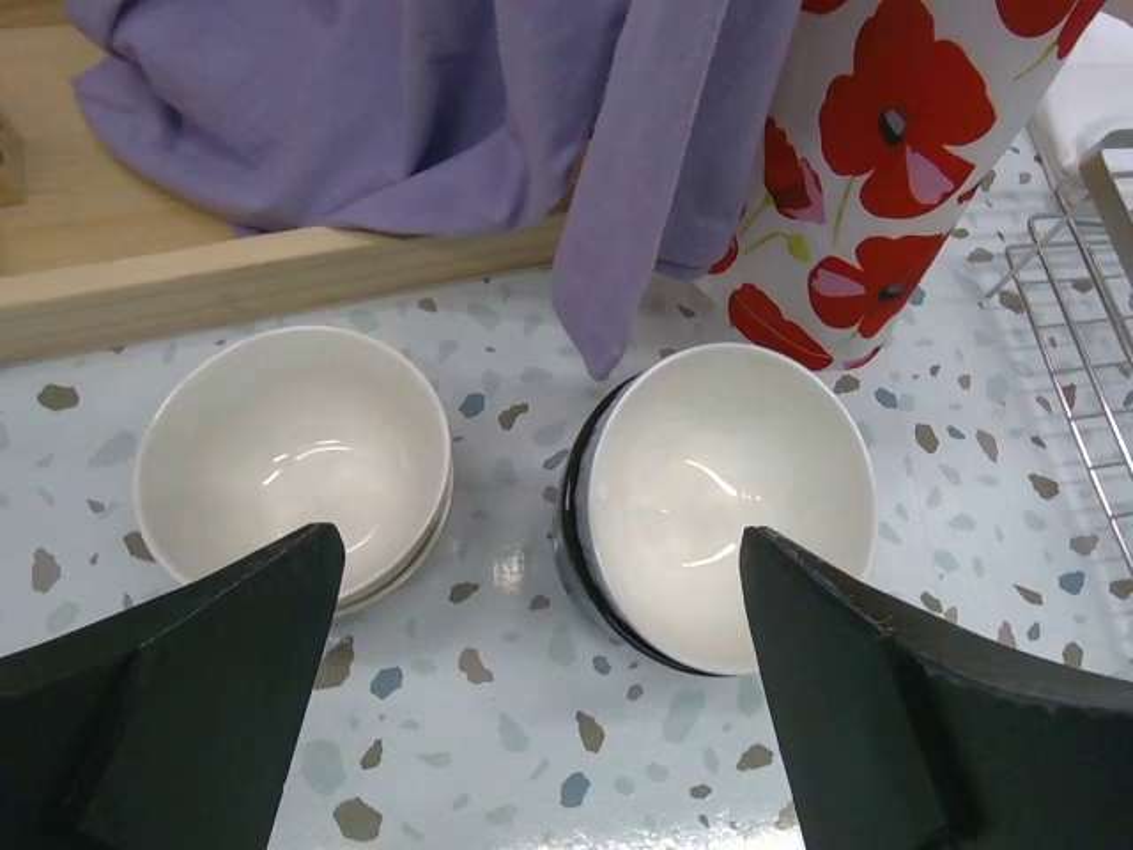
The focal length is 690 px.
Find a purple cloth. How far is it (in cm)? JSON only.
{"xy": [395, 115], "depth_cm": 32.6}
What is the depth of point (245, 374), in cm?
28.1
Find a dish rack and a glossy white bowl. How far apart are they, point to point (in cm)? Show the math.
Dish rack: at (1071, 275), depth ≈ 47.0 cm
Glossy white bowl: at (305, 425), depth ≈ 30.8 cm
Offset across the image ≈ 47.4 cm
Depth offset = 47.0 − 30.8 = 16.2 cm
Straight-line distance = √(offset across the image² + depth offset²) = √(47.4² + 16.2²) = 50.1 cm
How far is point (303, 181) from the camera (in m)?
0.344
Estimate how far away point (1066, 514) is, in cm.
40.5
